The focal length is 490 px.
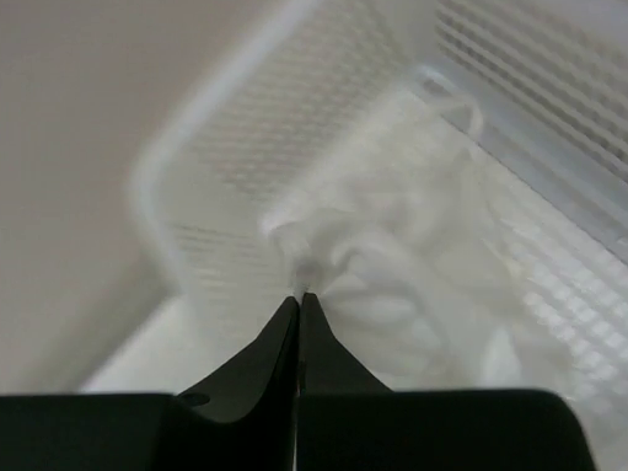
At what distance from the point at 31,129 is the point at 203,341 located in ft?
0.65

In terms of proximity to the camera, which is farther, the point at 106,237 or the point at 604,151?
the point at 106,237

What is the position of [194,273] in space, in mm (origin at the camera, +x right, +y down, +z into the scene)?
(-74, 24, 301)

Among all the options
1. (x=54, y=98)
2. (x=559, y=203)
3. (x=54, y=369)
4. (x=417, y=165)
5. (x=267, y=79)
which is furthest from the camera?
(x=54, y=369)

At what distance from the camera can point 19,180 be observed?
0.29 meters

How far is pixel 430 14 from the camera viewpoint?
32.0cm

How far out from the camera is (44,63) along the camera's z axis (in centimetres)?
25.2

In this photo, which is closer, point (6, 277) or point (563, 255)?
point (563, 255)

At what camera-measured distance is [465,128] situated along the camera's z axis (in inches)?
13.21

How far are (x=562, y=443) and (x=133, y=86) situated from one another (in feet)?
1.00

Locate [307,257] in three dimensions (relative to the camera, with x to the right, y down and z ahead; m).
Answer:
(-0.004, 0.016, 0.351)

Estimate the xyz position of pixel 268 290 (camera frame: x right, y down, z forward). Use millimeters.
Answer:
(-32, 39, 340)

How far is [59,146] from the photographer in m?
0.29

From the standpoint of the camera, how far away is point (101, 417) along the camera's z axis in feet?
0.11

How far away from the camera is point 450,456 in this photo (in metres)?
0.03

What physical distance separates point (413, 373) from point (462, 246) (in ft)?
0.29

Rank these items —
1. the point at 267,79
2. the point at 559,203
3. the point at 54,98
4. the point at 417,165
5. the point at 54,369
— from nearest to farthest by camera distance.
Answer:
the point at 54,98
the point at 559,203
the point at 267,79
the point at 417,165
the point at 54,369

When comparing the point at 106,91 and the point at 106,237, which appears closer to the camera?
the point at 106,91

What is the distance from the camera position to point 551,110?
0.950ft

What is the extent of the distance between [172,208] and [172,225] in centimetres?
1.3

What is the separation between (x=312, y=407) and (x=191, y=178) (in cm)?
31.3

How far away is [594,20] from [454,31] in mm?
111

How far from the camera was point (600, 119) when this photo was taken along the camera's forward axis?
25.7cm
